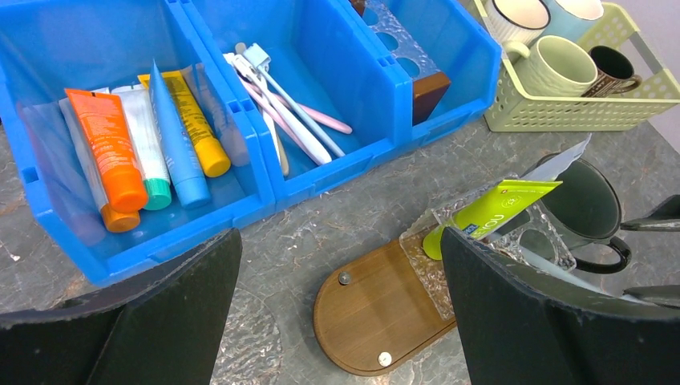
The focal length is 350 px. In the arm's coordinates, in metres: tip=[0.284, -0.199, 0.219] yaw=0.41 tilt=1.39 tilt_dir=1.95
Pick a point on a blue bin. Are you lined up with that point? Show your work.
Blue bin: pixel (265, 192)
Spot straight below the gripper: (297, 316)
Gap right in the image ≈ -0.040 m
Gap up in the image ≈ 0.091 m
Image right, in the arm's axes = (cos(yaw), sin(yaw)) = (cos(0.41), sin(0.41)) = (0.917, 0.399)
Image up, in the arm's axes = (-sin(yaw), cos(yaw)) = (-0.399, 0.917)
Move = gap right · image right + gap up · image up = -0.040 · (0.917, 0.399) + 0.091 · (-0.399, 0.917) = (-0.073, 0.067) m
New position = tip + move = (0.284, -0.199) + (-0.073, 0.067) = (0.211, -0.132) m
Length of the move = √((-0.073)² + 0.067²) = 0.099 m
Lined up (within 0.02 m)? 0.099 ≥ 0.02, so no
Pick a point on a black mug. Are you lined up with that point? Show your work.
Black mug: pixel (589, 208)
Spot straight below the gripper: (297, 316)
Gap right in the image ≈ 0.279 m
Gap up in the image ≈ 0.098 m
Image right, in the arm's axes = (cos(yaw), sin(yaw)) = (cos(0.41), sin(0.41)) = (0.917, 0.399)
Image up, in the arm's axes = (-sin(yaw), cos(yaw)) = (-0.399, 0.917)
Move = gap right · image right + gap up · image up = 0.279 · (0.917, 0.399) + 0.098 · (-0.399, 0.917) = (0.217, 0.201) m
New position = tip + move = (0.284, -0.199) + (0.217, 0.201) = (0.501, 0.002) m
Length of the move = √(0.217² + 0.201²) = 0.296 m
Lined up (within 0.02 m)? 0.296 ≥ 0.02, so no
